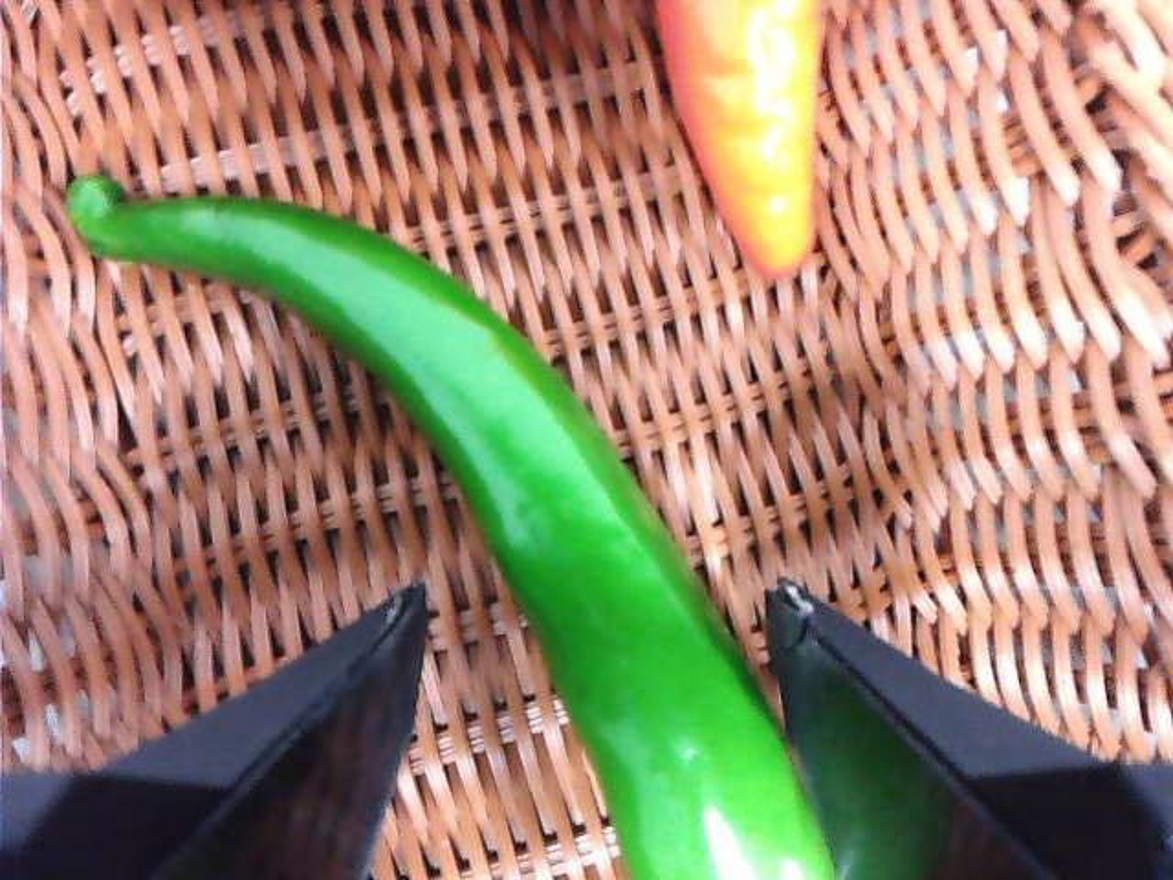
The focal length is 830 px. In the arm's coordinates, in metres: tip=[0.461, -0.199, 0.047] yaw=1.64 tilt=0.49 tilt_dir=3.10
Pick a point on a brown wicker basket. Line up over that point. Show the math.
Brown wicker basket: at (919, 429)
Where the gripper would land: (599, 609)
Gap right in the image ~ 0.057 m
Gap up in the image ~ 0.030 m
Image right, in the arm's axes = (cos(yaw), sin(yaw)) = (cos(1.64), sin(1.64)) = (-0.069, 0.998)
Image up, in the arm's axes = (-sin(yaw), cos(yaw)) = (-0.998, -0.069)
Move = gap right * image right + gap up * image up = 0.057 * (-0.069, 0.998) + 0.030 * (-0.998, -0.069) = (-0.034, 0.055) m
New position = tip + move = (0.461, -0.199) + (-0.034, 0.055) = (0.427, -0.144) m
Distance to move = sqrt((-0.034)**2 + 0.055**2) = 0.065 m
Lined up before moving (within 0.02 m)? 0.065 >= 0.02, so no
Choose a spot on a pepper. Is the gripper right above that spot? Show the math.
Pepper: at (706, 798)
Where the gripper would land: (599, 609)
Gap right in the image ~ 0.013 m
Gap up in the image ~ -0.024 m
Image right, in the arm's axes = (cos(yaw), sin(yaw)) = (cos(1.64), sin(1.64)) = (-0.069, 0.998)
Image up, in the arm's axes = (-sin(yaw), cos(yaw)) = (-0.998, -0.069)
Move = gap right * image right + gap up * image up = 0.013 * (-0.069, 0.998) + (-0.024) * (-0.998, -0.069) = (0.023, 0.015) m
New position = tip + move = (0.461, -0.199) + (0.023, 0.015) = (0.484, -0.184) m
Distance to move = sqrt(0.023**2 + 0.015**2) = 0.027 m
Lined up (within 0.02 m)? 0.027 >= 0.02, so no
